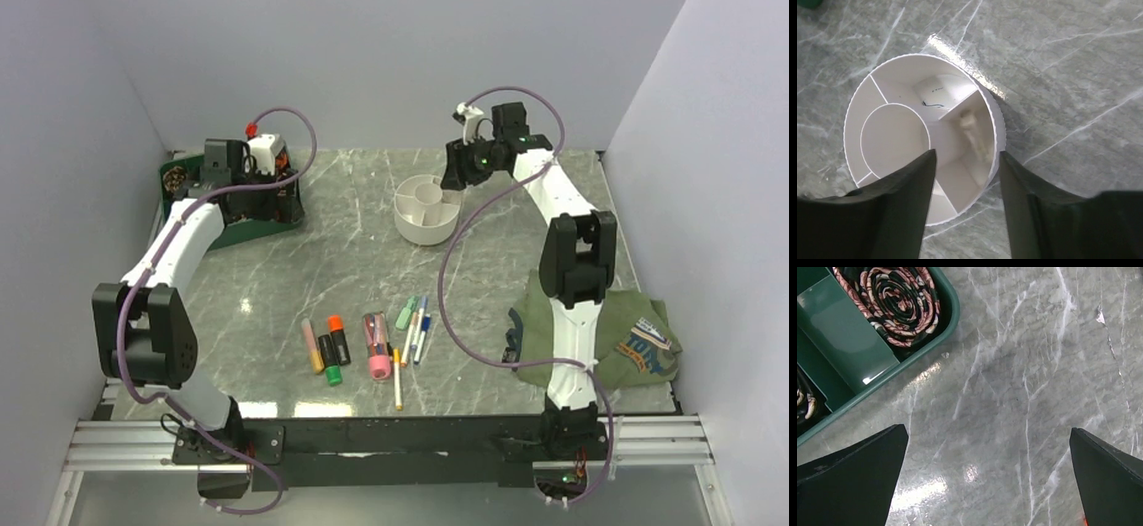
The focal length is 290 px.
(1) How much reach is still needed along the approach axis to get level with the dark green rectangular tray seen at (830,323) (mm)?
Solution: 144
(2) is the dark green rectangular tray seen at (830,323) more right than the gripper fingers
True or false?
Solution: false
